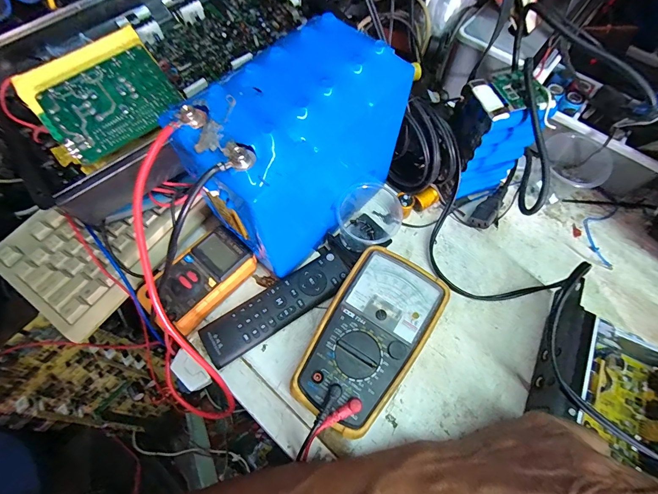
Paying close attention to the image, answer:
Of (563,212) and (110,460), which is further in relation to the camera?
(110,460)

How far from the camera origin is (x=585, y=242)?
387 mm

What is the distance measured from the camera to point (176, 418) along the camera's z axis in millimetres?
681

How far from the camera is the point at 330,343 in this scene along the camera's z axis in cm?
29.7

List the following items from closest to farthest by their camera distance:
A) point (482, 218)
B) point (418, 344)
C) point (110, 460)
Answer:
point (418, 344) < point (482, 218) < point (110, 460)

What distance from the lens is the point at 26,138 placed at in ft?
1.014

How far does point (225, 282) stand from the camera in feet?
1.085

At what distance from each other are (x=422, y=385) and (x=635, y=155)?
33.1cm

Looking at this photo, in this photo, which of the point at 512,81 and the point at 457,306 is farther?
the point at 457,306

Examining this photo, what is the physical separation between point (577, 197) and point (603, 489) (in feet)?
1.067

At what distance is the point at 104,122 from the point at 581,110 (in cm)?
50.2

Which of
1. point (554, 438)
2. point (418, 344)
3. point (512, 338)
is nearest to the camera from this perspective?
point (554, 438)

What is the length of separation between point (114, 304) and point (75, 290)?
0.040m

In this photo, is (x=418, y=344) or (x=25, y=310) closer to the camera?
(x=418, y=344)

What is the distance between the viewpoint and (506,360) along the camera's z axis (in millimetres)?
330

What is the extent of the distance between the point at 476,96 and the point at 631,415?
0.315 m

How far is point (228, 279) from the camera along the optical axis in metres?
0.332

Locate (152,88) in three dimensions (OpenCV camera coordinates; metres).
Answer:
(-0.173, -0.155, 0.316)

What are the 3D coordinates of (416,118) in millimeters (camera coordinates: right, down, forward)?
(88, -130, 336)

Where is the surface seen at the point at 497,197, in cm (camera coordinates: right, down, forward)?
(19.7, -5.8, 39.2)

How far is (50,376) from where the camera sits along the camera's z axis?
44.7 cm

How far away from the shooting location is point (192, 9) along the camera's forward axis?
1.241 feet

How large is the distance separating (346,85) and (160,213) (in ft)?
0.832
